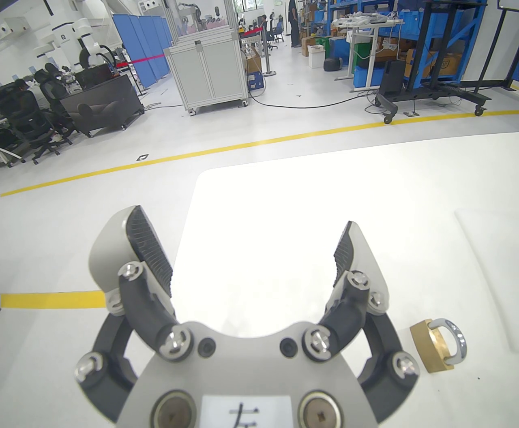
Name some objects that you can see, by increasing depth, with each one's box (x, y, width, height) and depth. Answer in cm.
brass padlock: [410, 318, 57, 55], 16.4 cm
white table: [172, 133, 347, 295], 28.8 cm
white table: [335, 19, 68, 73], 177.2 cm
blue plastic bin: [379, 11, 85, 29], 178.7 cm
black rolling stand: [375, 0, 116, 124], 182.2 cm
cardboard box: [404, 49, 58, 29], 191.4 cm
cardboard box: [377, 37, 39, 15], 198.8 cm
blue plastic bin: [353, 66, 31, 22], 234.6 cm
black office chair: [34, 69, 43, 68], 252.1 cm
white metal cabinet: [164, 0, 84, 116], 254.6 cm
cardboard box: [246, 54, 16, 20], 310.7 cm
blue plastic bin: [330, 37, 20, 27], 319.9 cm
blue plastic bin: [248, 71, 16, 19], 327.3 cm
white bucket: [308, 45, 17, 23], 350.1 cm
cardboard box: [301, 36, 15, 21], 418.9 cm
blue folding screen: [113, 14, 58, 74], 424.1 cm
blue plastic bin: [314, 10, 11, 12], 424.5 cm

